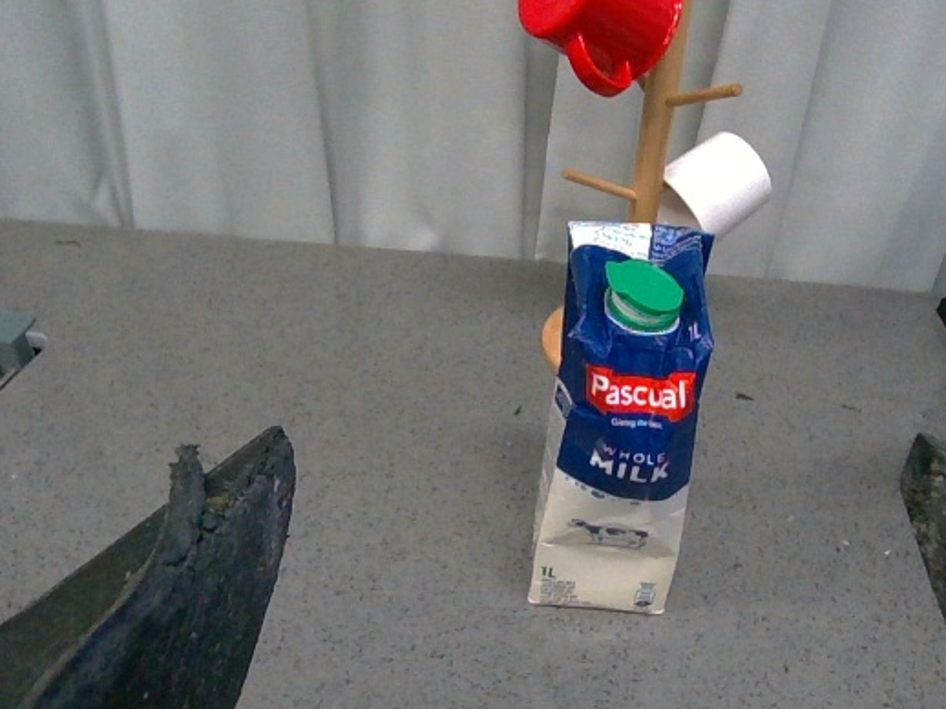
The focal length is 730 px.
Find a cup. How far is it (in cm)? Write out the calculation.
Position in the image: (718, 181)
Edges: (686, 154), (734, 226)
Span in the image = √((734 - 686)² + (226 - 154)²) = 87 px
Physical span ≈ 6.1 cm
Depth = focal length · physical span / span in the image = 730 · 6.1 / 87 = 51.2 cm
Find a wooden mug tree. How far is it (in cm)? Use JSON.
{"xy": [662, 83], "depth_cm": 46.6}
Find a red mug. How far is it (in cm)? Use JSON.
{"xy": [605, 4], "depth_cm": 39.9}
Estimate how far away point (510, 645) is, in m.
0.375
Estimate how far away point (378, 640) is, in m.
0.374
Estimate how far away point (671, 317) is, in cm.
29.6
